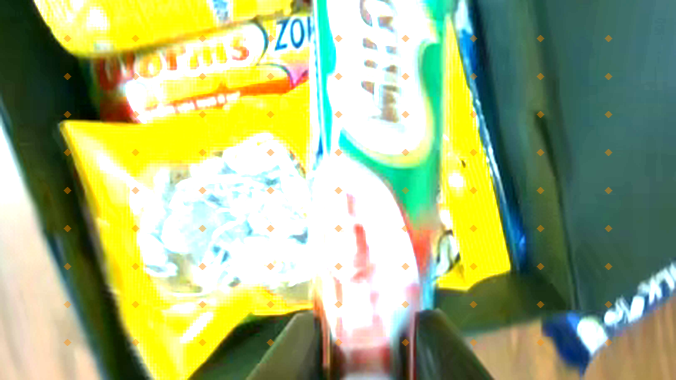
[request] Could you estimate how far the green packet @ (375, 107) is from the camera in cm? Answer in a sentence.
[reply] The green packet @ (375, 107) sits about 7.8 cm away.
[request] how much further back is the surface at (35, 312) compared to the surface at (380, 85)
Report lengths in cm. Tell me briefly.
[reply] 21.5 cm behind.
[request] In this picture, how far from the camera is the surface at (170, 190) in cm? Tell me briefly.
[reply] Roughly 20.9 cm from the viewpoint.
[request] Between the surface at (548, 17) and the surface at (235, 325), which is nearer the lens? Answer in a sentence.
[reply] I'd say the surface at (548, 17).
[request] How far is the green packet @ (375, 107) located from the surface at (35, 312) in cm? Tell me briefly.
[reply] ~28.0 cm
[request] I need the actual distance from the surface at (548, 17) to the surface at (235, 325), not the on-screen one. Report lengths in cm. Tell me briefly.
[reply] roughly 16.8 cm
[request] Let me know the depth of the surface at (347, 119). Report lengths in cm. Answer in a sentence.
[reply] The surface at (347, 119) sits about 7.9 cm away.
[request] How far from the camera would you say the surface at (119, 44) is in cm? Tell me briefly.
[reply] Roughly 19.9 cm.
